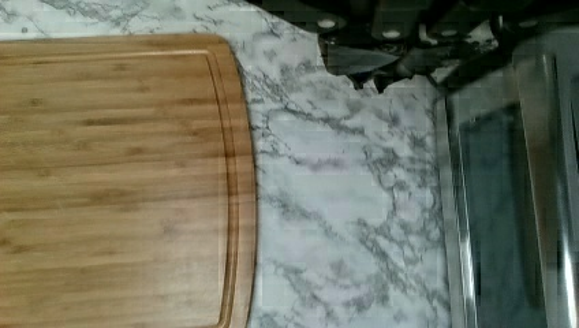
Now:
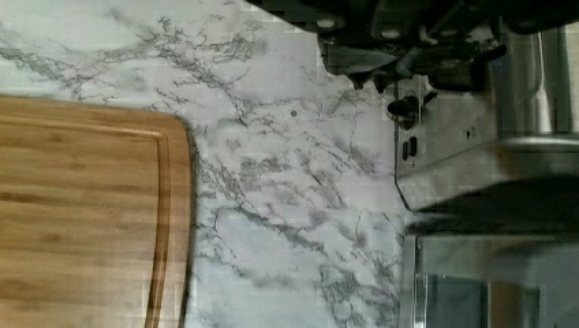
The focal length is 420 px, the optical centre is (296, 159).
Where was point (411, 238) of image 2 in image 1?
[441, 103]
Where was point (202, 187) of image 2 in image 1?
[251, 95]
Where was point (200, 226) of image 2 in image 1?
[255, 128]
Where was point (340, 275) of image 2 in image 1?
[381, 151]
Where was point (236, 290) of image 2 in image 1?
[296, 175]
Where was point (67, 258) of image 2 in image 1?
[153, 165]
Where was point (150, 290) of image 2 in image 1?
[227, 181]
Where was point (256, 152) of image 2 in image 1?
[291, 58]
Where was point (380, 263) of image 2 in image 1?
[414, 136]
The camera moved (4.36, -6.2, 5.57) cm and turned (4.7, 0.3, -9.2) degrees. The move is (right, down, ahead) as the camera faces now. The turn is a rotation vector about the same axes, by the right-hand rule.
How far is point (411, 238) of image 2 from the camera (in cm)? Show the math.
In image 1: (441, 103)
Lens distortion: small
Corrected for the turn = (441, 103) rotated by (-4.7, -0.3, 9.2) degrees = (442, 161)
Shift in y = 161 − 238 = -77 px
Pixels from centre = 161 − 159 = 2 px
Depth = (focal length × move down − pixels from centre × move ahead) ÷ shift = (420 × (-6.2) − 2 × 5.57) ÷ (-77) = (-2604 − 11.14) ÷ (-77) = -2615.14 ÷ (-77) = 34.0 cm
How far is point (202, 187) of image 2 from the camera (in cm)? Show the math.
In image 1: (251, 95)
Lens distortion: small
Corrected for the turn = (251, 95) rotated by (-4.7, -0.3, 9.2) degrees = (257, 123)
Shift in y = 123 − 187 = -64 px
Pixels from centre = 123 − 159 = -36 px
Depth = (focal length × move down − pixels from centre × move ahead) ÷ shift = (420 × (-6.2) − (-36) × 5.57) ÷ (-64) = (-2604 − (-200.52)) ÷ (-64) = -2403.48 ÷ (-64) = 37.6 cm
